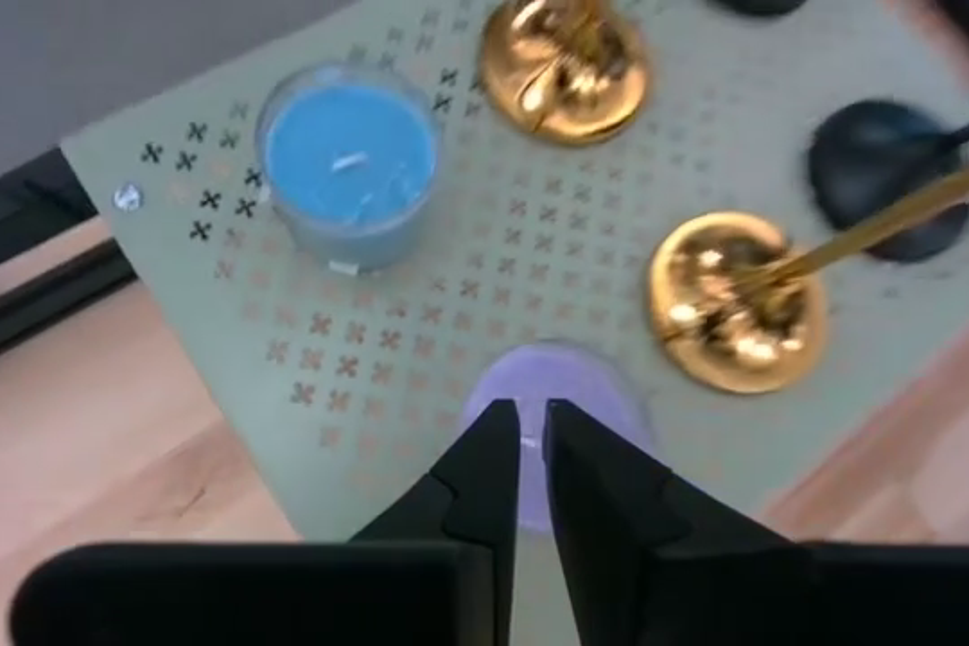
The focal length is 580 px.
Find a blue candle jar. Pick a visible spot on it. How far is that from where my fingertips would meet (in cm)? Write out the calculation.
Where the fingertips would meet: at (535, 431), depth ≈ 11.0 cm
Blue candle jar: at (347, 128), depth ≈ 16.8 cm
Forward = object depth - fingertip depth = 16.8 - 11.0 = 5.8 cm
Right of the fingertips ≈ -4.9 cm
Down from the fingertips ≈ -7.7 cm
Distance = sqrt(forward^2 + right^2 + down^2) = sqrt(5.8^2 + (-4.9)^2 + (-7.7)^2) = 10.8 cm
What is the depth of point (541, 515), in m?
0.177
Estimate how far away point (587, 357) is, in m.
0.198
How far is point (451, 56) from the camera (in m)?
0.222
